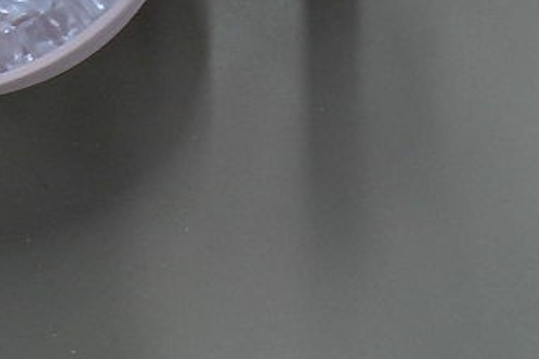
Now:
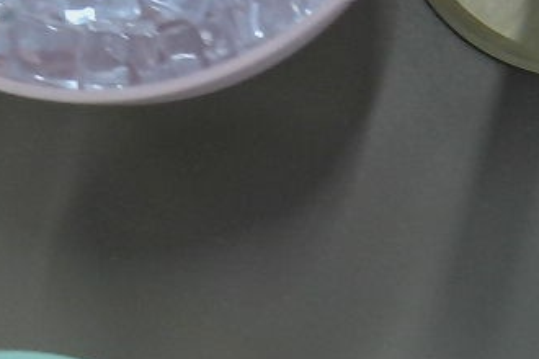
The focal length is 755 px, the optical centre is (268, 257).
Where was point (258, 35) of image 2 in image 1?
[100, 7]
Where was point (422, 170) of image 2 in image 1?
[263, 94]
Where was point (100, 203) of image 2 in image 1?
out of view
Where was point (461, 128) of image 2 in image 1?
[284, 52]
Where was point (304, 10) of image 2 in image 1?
out of view
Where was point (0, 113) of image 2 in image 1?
out of view
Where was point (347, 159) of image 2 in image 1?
[200, 101]
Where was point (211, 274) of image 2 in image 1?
[115, 229]
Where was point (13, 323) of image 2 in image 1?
out of view
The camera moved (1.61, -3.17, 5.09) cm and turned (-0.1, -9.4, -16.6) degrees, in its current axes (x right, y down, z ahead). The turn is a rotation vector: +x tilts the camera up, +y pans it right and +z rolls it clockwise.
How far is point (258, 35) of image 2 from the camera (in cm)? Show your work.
In image 1: (100, 7)
Lens distortion: small
Without the rotation = (100, 7) rotated by (0.1, 9.4, 16.6) degrees = (302, -10)
Disparity in y = -10 − 35 = -45 px
Pixels from centre = -10 − 257 = -267 px
Depth = (focal length × move down − pixels from centre × move ahead) ÷ disparity = (755 × (-3.17) − (-267) × 5.09) ÷ (-45) = (-2393.35 − (-1359.03)) ÷ (-45) = -1034.32 ÷ (-45) = 23.0 cm
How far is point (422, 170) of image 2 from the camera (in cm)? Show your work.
In image 1: (263, 94)
Lens distortion: small
Without the rotation = (263, 94) rotated by (0.1, 9.4, 16.6) degrees = (434, 113)
Disparity in y = 113 − 170 = -57 px
Pixels from centre = 113 − 257 = -144 px
Depth = (focal length × move down − pixels from centre × move ahead) ÷ disparity = (755 × (-3.17) − (-144) × 5.09) ÷ (-57) = (-2393.35 − (-732.96)) ÷ (-57) = -1660.39 ÷ (-57) = 29.1 cm
